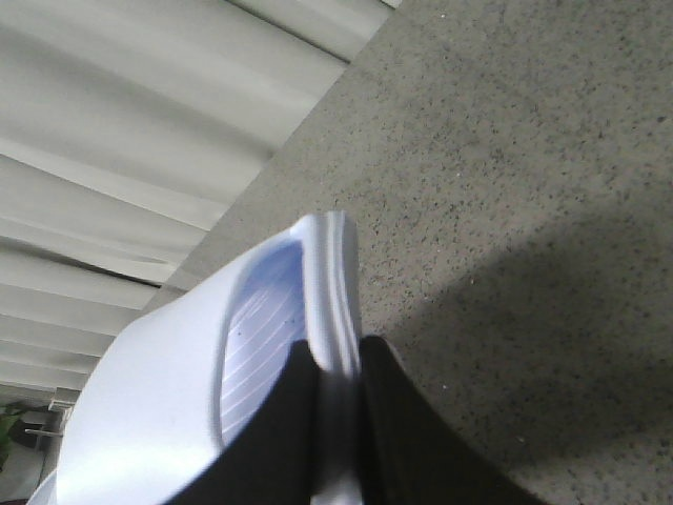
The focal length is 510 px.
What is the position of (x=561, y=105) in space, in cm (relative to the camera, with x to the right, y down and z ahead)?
(11.9, -7.3, 27.9)

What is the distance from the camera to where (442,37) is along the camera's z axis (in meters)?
0.402

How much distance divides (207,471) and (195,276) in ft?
2.446

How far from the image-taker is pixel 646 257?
0.215 metres

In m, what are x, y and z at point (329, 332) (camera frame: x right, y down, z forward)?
(-0.002, 0.019, 0.105)

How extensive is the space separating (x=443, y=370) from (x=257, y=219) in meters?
0.389

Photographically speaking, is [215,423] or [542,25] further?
[542,25]

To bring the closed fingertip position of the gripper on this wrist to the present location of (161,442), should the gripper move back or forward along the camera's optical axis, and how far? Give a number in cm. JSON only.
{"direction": "forward", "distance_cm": 2.9}

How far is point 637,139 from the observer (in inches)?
9.25

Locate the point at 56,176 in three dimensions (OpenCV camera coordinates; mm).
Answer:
(-389, -90, 711)

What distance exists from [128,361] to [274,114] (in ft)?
1.539

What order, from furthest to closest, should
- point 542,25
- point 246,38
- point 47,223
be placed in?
point 47,223, point 246,38, point 542,25

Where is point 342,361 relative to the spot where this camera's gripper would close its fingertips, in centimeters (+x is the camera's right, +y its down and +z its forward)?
(0.0, -0.8, -1.6)

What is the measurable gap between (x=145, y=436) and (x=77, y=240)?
76.4cm

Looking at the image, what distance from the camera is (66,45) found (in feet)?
1.804

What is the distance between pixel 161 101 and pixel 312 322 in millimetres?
572

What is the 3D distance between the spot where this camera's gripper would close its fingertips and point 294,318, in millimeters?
49

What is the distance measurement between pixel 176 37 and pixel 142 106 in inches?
4.80

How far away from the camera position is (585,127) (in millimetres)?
261

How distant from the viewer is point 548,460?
0.223 m

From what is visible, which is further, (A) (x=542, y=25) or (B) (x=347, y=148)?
(B) (x=347, y=148)

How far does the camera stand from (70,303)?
967 millimetres

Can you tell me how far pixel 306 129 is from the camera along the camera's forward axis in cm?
58.2

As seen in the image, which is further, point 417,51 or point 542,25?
point 417,51

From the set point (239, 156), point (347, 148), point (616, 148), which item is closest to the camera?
point (616, 148)

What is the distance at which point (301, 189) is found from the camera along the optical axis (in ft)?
1.778

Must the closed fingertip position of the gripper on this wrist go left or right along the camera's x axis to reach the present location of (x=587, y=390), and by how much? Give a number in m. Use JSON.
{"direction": "right", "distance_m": 0.103}
